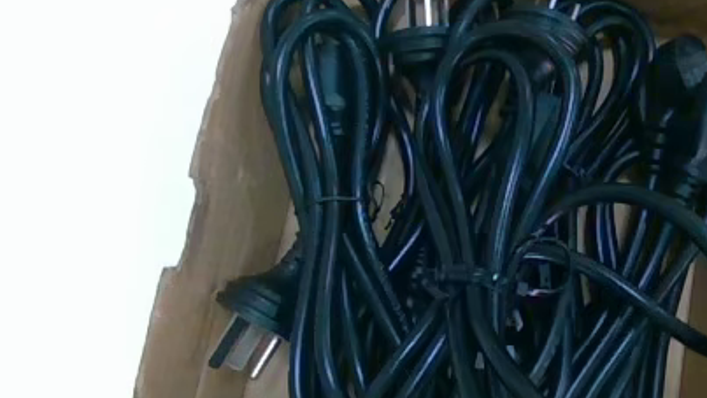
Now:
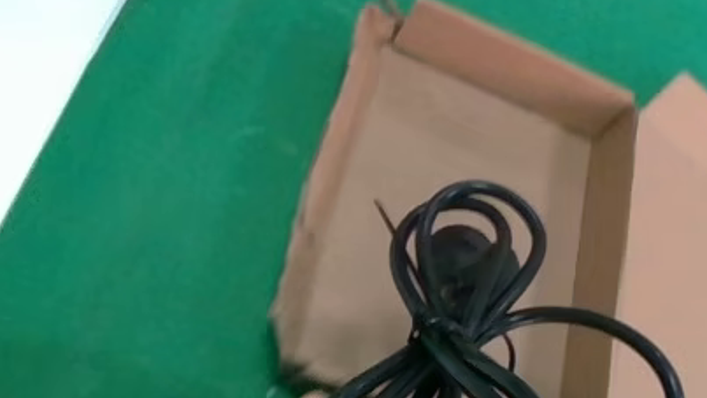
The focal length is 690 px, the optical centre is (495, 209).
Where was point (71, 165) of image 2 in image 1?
out of view
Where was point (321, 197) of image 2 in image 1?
out of view
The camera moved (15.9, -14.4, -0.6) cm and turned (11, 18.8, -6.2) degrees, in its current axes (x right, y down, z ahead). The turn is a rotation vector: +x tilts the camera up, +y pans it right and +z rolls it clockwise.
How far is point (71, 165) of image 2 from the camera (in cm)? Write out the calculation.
Match in image 1: out of view, so can't triangulate
Depth: about 37.7 cm
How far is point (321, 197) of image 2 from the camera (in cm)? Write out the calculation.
Match in image 1: out of view, so can't triangulate
Depth: about 40.5 cm
